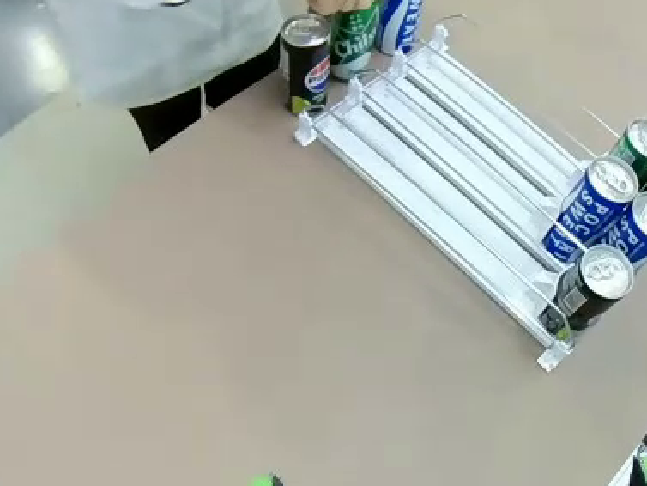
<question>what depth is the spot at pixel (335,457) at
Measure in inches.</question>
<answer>About 21.5 in.</answer>
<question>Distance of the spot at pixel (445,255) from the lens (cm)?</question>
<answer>About 64.3 cm.</answer>
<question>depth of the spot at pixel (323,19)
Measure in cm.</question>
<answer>About 63.9 cm.</answer>
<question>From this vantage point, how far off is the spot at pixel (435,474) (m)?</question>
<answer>About 0.541 m.</answer>
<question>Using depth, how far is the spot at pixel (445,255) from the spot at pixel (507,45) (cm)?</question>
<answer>About 34.3 cm.</answer>
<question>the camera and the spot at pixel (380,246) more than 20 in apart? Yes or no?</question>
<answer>Yes.</answer>
